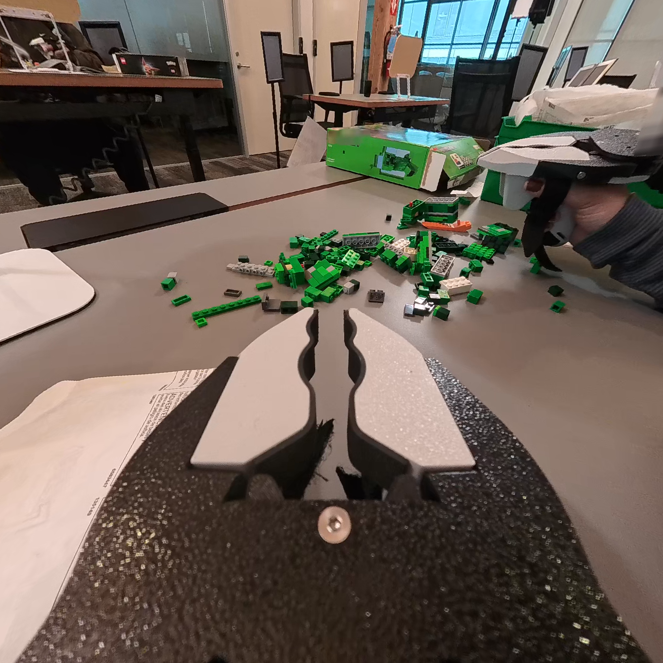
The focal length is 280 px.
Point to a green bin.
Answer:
(520,132)

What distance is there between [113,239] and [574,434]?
51.1 centimetres

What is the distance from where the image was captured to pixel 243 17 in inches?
120.90

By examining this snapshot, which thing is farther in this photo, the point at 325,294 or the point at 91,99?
the point at 91,99

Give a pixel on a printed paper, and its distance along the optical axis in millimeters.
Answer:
(71, 448), 142 millimeters

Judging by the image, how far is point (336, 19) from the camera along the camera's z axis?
3.74 meters

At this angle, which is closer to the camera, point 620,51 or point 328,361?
point 328,361

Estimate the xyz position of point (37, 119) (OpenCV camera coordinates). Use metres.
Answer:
(-1.128, -0.815, 1.068)

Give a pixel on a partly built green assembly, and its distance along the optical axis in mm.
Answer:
(430, 211), 433 mm

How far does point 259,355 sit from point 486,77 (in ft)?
7.76

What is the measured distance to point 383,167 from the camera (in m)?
0.60

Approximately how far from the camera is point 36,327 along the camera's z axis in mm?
234

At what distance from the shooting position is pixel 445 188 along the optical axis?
583 millimetres

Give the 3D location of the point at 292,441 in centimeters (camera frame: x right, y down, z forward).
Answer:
(-0.9, 2.7, 6.8)

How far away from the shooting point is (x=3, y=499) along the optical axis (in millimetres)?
125

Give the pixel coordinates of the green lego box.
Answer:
[391, 157]

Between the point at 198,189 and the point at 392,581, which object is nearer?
the point at 392,581

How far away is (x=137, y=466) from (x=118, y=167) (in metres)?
2.36

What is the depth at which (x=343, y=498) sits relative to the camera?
0.15 metres

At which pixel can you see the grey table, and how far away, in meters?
(502,376), 0.219 meters

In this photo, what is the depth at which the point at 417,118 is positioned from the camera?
2.55 meters

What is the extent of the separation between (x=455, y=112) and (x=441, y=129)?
254.8 centimetres
